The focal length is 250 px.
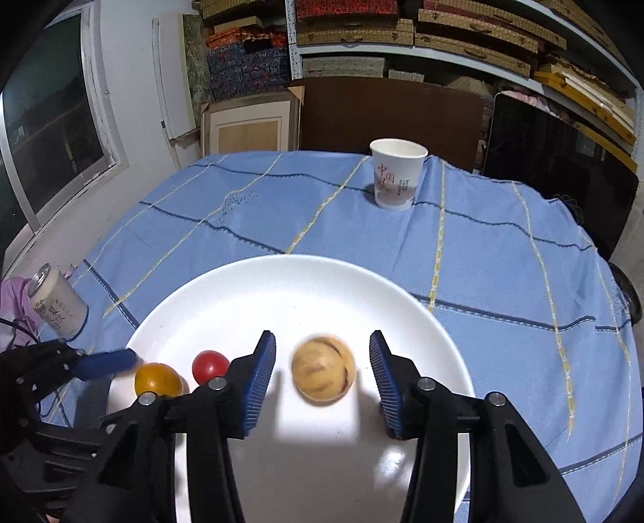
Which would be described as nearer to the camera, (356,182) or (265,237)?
(265,237)

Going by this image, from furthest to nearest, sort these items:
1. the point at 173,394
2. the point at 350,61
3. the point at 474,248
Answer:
the point at 350,61 → the point at 474,248 → the point at 173,394

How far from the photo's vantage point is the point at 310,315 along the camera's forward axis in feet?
0.645

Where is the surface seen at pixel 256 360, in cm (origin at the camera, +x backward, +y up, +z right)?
(-9.4, -3.5, -2.7)

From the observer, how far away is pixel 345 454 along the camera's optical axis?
0.127 metres

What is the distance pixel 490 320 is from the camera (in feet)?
0.634

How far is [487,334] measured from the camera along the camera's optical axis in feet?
0.604

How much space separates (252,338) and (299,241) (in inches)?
5.26

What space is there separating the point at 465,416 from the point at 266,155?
53.7 cm

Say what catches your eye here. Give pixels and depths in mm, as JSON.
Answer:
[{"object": "white plate", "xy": [249, 281], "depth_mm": 204}, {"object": "upright paper cup", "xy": [396, 176], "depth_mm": 276}, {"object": "blue checked tablecloth", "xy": [503, 281], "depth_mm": 222}, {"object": "framed panel", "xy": [247, 128], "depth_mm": 1092}]

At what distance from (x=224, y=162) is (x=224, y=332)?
0.431 m

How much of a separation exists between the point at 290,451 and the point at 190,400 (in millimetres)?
100

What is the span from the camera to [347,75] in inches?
34.55

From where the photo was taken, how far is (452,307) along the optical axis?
8.19 inches

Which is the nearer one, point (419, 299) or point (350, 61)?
point (419, 299)

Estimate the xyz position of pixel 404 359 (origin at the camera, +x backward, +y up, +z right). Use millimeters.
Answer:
(-100, -37, 35)

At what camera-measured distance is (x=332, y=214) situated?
0.315m

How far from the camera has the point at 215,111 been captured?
109.6 centimetres
